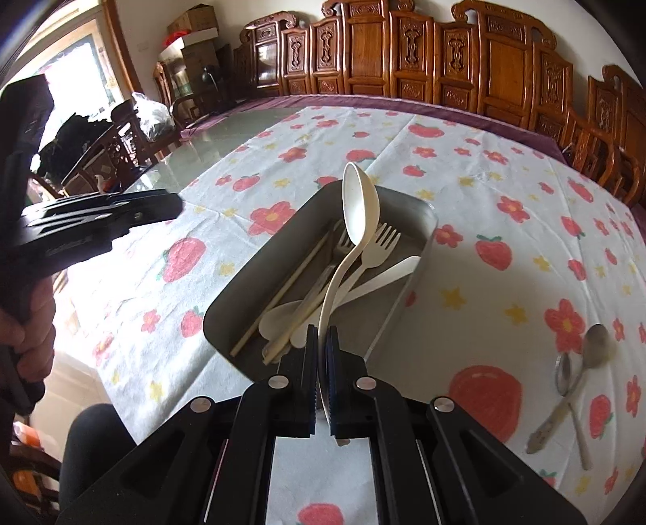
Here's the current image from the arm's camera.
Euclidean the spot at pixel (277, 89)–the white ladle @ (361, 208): 164.9 cm
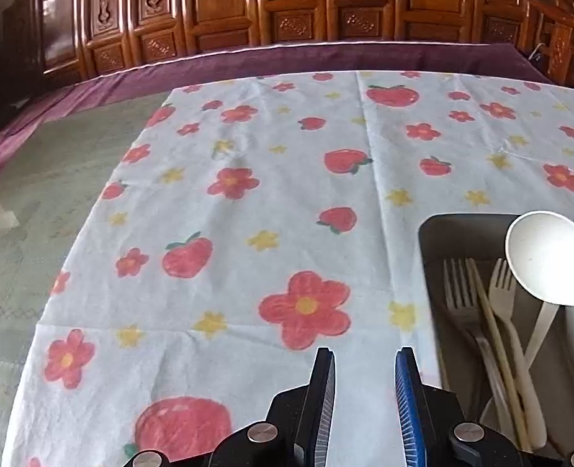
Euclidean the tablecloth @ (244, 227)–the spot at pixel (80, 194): 26.3 cm
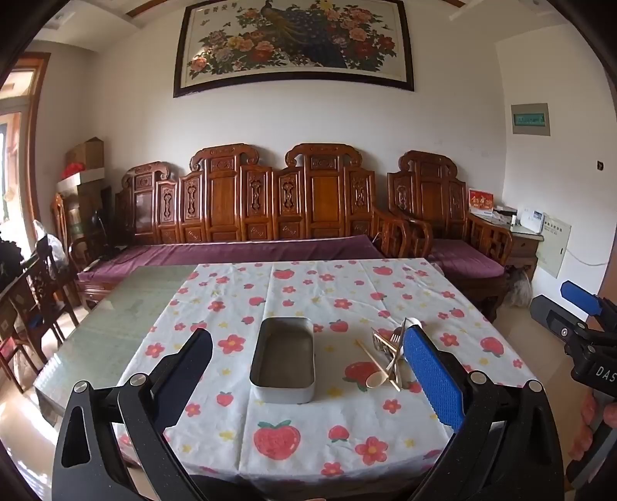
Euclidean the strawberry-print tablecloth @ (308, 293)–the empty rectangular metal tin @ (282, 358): 28.6 cm
